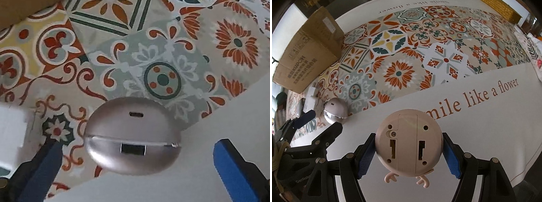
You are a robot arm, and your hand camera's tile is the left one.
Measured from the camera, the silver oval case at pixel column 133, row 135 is 12.0 cm away.
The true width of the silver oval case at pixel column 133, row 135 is 6.1 cm.
